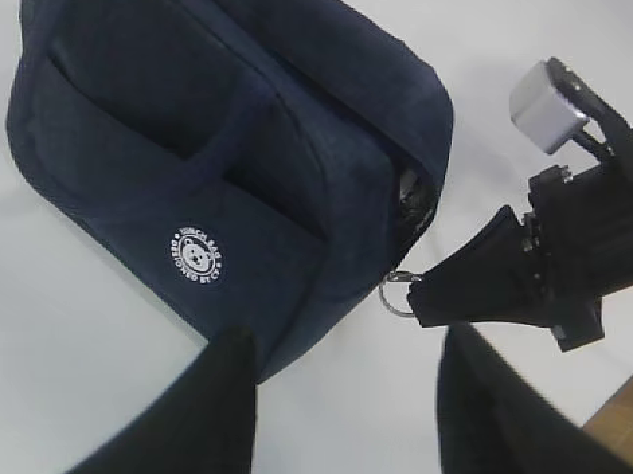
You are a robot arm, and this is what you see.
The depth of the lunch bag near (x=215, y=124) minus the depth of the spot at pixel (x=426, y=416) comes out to -5.6 inches.
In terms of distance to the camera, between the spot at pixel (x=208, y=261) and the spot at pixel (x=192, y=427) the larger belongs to the spot at pixel (x=208, y=261).
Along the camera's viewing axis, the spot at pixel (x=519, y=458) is 3.0 inches out.
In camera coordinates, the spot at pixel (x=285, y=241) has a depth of 12.2 inches.
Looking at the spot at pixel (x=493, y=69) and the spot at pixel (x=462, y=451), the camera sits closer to the spot at pixel (x=462, y=451).
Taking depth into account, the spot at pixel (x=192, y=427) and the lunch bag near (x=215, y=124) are 9.0 inches apart.
